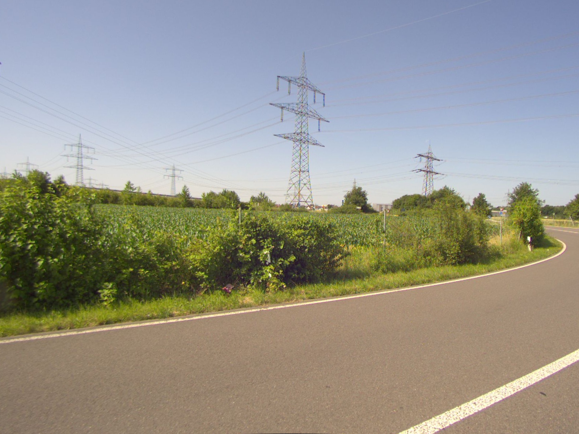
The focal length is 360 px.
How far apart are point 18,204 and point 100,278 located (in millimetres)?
1820

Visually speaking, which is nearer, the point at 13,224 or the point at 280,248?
the point at 13,224

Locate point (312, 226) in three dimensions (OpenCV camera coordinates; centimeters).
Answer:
(61, 25, 938)

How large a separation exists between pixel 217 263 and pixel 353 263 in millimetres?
4602

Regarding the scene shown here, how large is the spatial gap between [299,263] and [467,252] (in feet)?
28.0

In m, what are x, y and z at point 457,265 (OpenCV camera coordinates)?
(5.84, 1.62, 12.27)

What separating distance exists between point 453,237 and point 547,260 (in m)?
4.81

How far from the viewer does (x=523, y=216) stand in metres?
21.2

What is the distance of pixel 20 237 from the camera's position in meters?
6.26

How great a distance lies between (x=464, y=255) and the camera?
45.8ft

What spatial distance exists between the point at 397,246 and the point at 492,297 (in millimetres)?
7239

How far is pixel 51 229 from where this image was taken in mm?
6401

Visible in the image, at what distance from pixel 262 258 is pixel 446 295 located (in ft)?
13.5

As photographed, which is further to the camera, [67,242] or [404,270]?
[404,270]

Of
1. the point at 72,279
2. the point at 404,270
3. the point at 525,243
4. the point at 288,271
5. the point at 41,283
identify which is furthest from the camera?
the point at 525,243

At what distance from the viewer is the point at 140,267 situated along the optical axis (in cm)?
708

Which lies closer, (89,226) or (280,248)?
(89,226)

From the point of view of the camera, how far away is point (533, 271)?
460 inches

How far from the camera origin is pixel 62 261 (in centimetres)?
674

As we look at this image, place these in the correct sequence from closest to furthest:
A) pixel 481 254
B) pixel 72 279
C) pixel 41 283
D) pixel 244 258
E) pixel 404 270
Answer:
pixel 41 283 → pixel 72 279 → pixel 244 258 → pixel 404 270 → pixel 481 254

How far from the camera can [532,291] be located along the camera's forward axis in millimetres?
8122

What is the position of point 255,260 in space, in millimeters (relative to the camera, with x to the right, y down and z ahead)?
(-788, 976, 8324)

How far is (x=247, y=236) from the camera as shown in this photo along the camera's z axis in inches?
332
